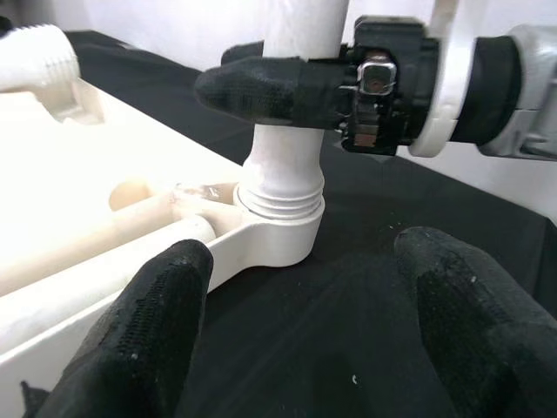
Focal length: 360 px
1. Estimate depth: the spot at 332,383. (Unit: centimeters) Number only.
17.1
2. Depth ordering question: the corner socket at 278,239 in front of the spot at 30,47 relative to the camera?
Yes.
3. Camera distance of the spot at 68,279? (Unit: centimeters) Number only.
15.1
4. Work out how far the spot at 424,111 is from the camera's viewpoint. (Unit: centimeters) Number only.
13.8
5. the spot at 71,97 further than 20 centimetres from cam
Yes.
6. how far apart the corner socket at 278,239 and the spot at 269,370
(Unit: centimeters) Number only.
7.1
